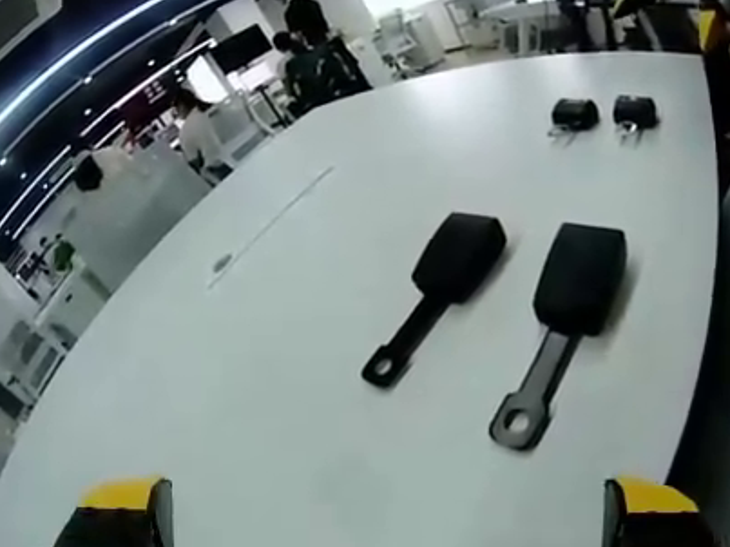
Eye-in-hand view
(1) Compare the depth of the spot at column 227, row 211 and the spot at column 595, row 352; which is closer to the camera?
Solution: the spot at column 595, row 352
(2) What's the depth of the spot at column 508, row 102 in this frame, in millimeters?
Solution: roughly 501 millimetres
(3) Measure the spot at column 595, row 352 to the spot at column 508, row 102, straight line. Measure in millimeters.
Solution: roughly 434 millimetres
(4) depth from camera for the spot at column 399, row 154
Measure in millimeters.
Solution: roughly 528 millimetres
(5) How far away from the viewer does the spot at column 604, row 321 sit, in millimeters?
Solution: roughly 205 millimetres
(6) Please compute the straight-line distance between the spot at column 399, row 154 and the spot at column 604, row 321. Measure in millimeters.
Solution: roughly 392 millimetres
